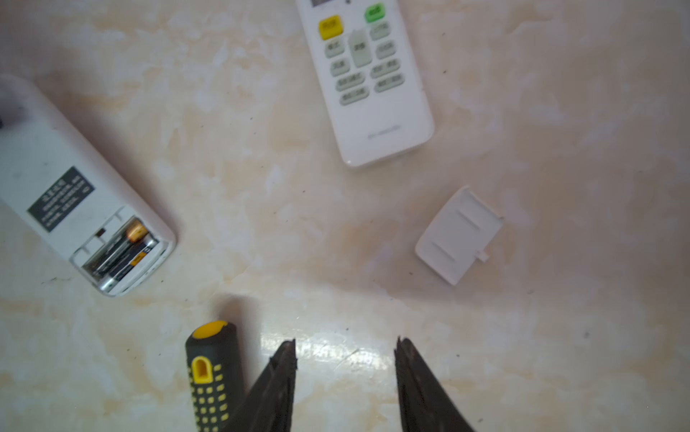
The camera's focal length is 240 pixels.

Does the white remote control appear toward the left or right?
Left.
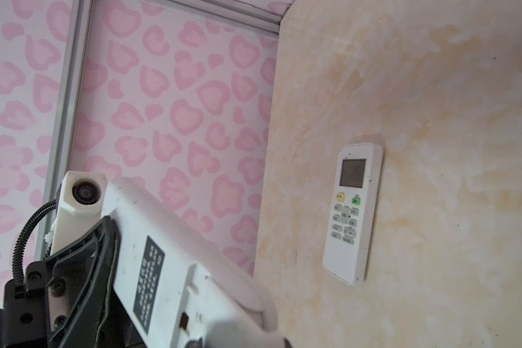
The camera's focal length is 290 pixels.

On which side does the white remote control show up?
Right.
